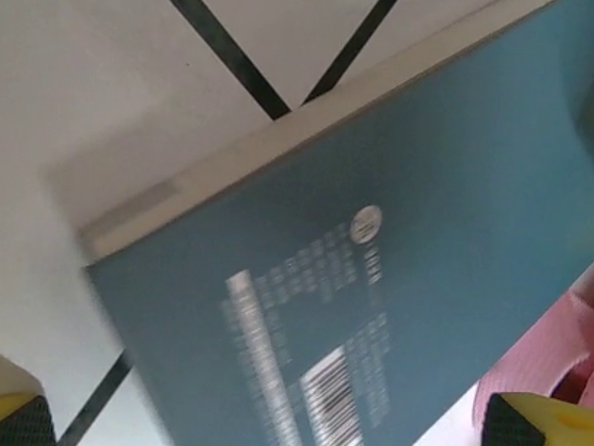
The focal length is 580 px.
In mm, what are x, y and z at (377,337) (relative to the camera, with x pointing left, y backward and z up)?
(-16, -119, -23)

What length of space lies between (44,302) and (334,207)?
0.05 metres

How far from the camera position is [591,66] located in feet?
0.47

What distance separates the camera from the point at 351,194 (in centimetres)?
10.1

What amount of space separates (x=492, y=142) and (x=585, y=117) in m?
0.04

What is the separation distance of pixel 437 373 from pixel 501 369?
2.68 inches

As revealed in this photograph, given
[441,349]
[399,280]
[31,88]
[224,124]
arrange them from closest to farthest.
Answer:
[31,88] → [224,124] → [399,280] → [441,349]

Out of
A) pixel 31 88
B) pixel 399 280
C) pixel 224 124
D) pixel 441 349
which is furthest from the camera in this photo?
pixel 441 349

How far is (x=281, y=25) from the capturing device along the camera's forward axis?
97mm

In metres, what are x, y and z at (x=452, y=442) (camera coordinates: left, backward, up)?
(-0.051, -0.197, -0.073)

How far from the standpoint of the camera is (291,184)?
0.09 metres

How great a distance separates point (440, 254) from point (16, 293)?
0.274 feet

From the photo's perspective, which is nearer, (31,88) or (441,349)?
(31,88)

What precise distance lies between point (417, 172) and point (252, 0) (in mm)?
44

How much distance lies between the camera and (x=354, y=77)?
0.11 metres

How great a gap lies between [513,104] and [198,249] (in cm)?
8.0

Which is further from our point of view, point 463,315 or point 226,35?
point 463,315

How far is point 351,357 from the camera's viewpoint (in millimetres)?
116

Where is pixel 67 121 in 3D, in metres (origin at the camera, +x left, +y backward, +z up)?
(0.032, -0.078, 0.014)

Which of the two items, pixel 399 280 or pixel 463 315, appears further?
pixel 463 315

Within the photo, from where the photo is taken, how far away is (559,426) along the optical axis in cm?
8.0

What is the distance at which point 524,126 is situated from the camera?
0.433ft

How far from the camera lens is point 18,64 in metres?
0.07
